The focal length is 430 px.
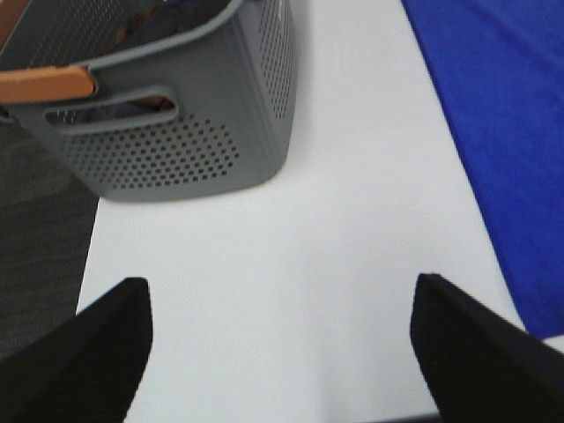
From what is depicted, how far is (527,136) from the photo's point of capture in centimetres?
43.0

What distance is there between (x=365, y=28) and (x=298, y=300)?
388mm

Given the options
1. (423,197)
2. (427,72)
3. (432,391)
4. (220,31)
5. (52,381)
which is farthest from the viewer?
(427,72)

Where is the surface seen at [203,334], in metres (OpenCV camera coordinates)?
(-0.069, 0.127, 0.391)

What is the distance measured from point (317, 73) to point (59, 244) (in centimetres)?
128.3

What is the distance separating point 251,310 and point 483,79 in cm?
35.3

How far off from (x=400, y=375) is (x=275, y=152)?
0.240 meters

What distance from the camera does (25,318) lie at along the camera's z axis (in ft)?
4.449

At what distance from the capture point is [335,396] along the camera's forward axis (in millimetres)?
336

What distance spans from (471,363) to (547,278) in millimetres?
316

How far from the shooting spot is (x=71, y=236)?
1.512m

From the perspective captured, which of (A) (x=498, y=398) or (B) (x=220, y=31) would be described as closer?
(A) (x=498, y=398)

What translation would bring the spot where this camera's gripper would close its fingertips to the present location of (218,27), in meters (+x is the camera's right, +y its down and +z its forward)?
(-0.045, -0.151, 0.195)

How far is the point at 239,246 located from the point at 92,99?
18.9cm

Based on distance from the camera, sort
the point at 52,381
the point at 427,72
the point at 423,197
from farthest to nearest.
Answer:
the point at 427,72 → the point at 423,197 → the point at 52,381

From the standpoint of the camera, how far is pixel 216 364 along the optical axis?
37.3 centimetres

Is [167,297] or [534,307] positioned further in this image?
[167,297]

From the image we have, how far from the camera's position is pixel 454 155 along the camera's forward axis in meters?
0.439

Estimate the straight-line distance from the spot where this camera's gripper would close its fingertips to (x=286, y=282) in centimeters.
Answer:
28.5

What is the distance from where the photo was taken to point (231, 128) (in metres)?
0.396

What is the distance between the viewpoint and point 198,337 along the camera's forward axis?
391mm

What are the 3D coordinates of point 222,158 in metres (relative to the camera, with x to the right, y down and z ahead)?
(-0.057, -0.034, 0.427)

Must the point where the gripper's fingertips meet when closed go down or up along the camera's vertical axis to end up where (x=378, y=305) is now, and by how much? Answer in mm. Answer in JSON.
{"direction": "down", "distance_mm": 64}

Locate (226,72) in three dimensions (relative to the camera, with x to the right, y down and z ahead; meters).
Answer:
(-0.043, -0.096, 0.349)

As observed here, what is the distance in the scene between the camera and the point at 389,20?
0.588 m

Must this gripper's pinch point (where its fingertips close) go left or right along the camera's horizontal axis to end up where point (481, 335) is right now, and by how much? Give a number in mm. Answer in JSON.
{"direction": "right", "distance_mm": 39}

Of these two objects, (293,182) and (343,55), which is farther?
(343,55)
